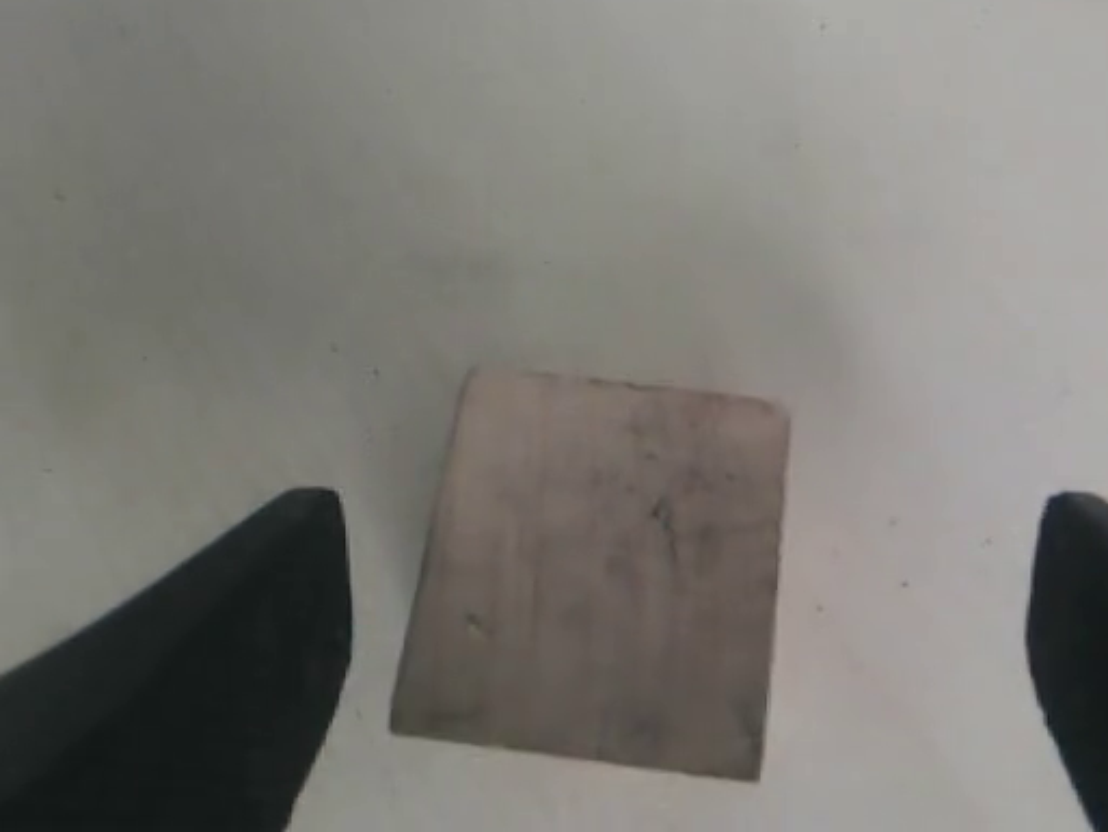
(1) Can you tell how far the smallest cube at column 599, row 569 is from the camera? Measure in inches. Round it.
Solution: Estimated at 5in.
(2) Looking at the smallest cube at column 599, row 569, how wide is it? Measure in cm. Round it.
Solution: I'd say 4cm.
